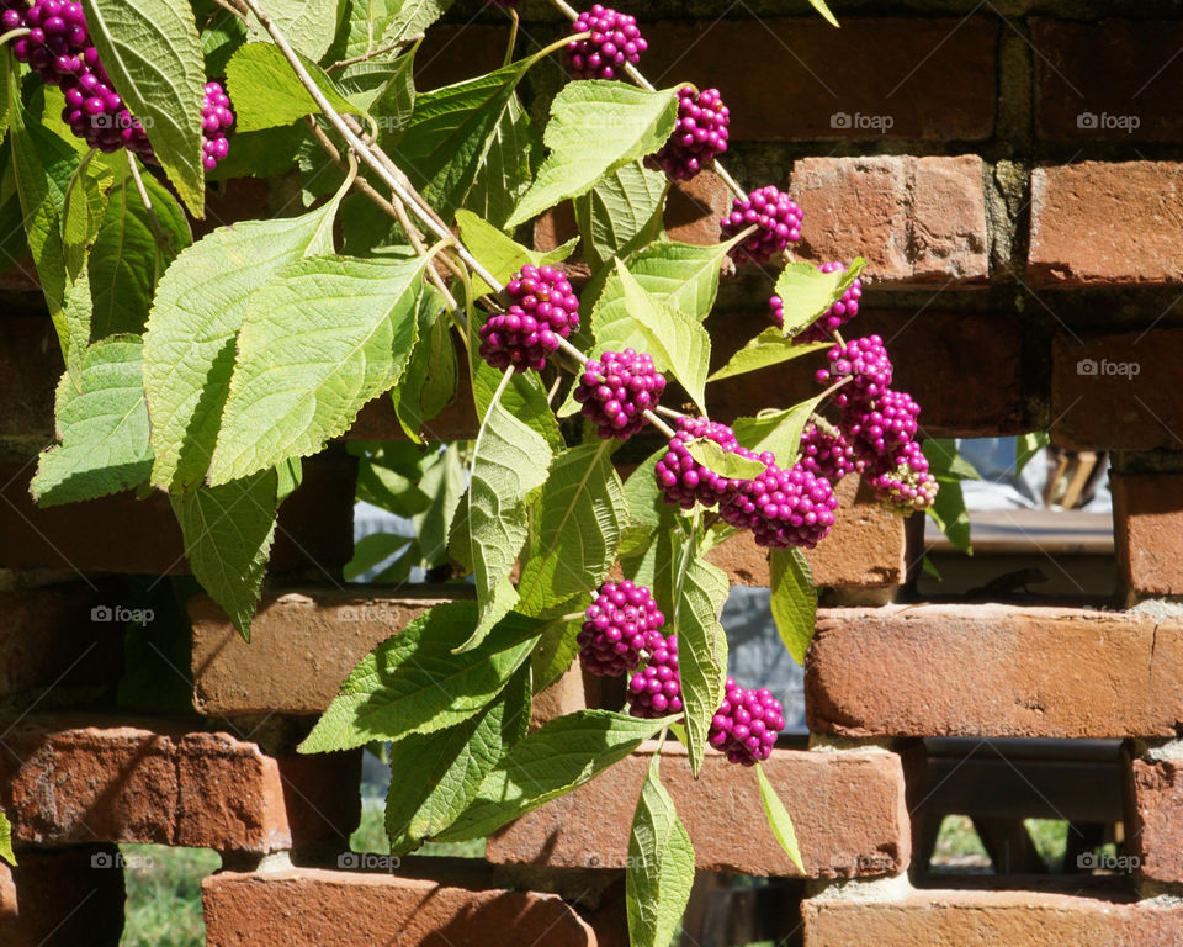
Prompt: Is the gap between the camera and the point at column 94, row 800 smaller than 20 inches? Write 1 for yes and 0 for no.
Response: 0

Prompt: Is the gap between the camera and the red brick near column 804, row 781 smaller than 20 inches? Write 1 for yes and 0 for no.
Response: 0

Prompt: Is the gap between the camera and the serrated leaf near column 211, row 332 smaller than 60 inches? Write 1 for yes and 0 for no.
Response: 1

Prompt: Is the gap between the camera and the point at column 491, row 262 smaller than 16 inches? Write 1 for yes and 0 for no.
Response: 0

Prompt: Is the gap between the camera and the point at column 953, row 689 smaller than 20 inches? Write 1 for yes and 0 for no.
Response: 0

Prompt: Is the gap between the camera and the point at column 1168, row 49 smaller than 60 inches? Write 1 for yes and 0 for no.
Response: 1

